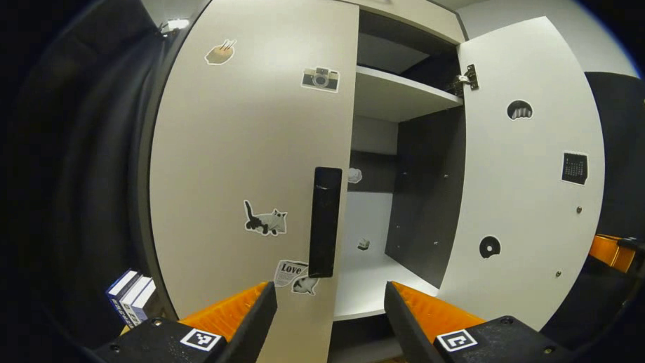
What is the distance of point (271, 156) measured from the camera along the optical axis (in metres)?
0.253

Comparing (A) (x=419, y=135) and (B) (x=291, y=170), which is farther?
(A) (x=419, y=135)

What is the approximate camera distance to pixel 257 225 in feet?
0.840

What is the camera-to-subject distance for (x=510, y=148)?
0.259 m

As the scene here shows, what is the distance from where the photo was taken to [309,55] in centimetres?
25.4

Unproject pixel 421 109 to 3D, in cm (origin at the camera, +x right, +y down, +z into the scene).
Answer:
(22.0, -18.6, 44.5)

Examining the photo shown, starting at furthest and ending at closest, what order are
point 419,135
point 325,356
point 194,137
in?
point 419,135, point 325,356, point 194,137

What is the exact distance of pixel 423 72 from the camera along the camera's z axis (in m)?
0.474

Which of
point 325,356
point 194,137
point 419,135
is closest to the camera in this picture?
point 194,137

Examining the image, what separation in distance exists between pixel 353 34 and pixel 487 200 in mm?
374

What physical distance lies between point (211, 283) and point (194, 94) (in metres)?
0.274

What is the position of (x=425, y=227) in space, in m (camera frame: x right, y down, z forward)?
(0.241, 0.123, 0.477)

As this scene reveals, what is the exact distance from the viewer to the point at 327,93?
26.3cm

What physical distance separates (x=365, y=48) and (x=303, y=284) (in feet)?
1.883

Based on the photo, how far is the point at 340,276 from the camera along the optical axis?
49.8cm

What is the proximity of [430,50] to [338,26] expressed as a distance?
11.12 inches

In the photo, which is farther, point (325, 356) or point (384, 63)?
point (384, 63)

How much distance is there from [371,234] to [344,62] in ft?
1.709

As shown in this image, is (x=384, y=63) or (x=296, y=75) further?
(x=384, y=63)

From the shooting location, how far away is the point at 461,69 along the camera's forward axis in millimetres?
345

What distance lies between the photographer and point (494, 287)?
0.835 feet

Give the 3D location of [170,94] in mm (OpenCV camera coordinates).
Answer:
(-189, -123, 212)

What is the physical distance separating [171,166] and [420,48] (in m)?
0.555
